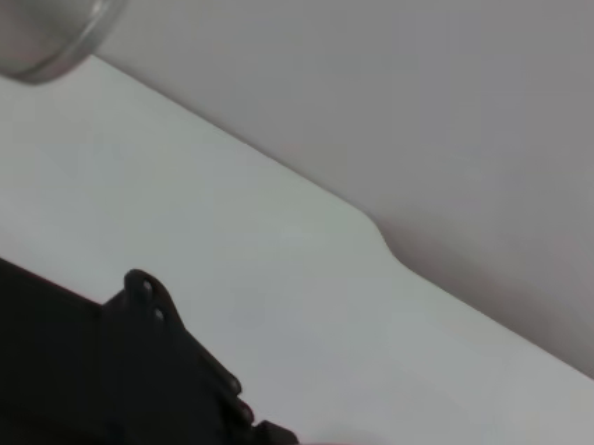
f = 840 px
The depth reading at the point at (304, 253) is 20.8 inches.
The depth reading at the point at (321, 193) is 22.6 inches.
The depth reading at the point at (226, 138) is 24.1 inches.
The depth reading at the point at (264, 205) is 22.0 inches.
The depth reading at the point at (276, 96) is 22.0 inches.
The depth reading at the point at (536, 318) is 19.9 inches.
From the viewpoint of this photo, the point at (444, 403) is 17.7 inches away.
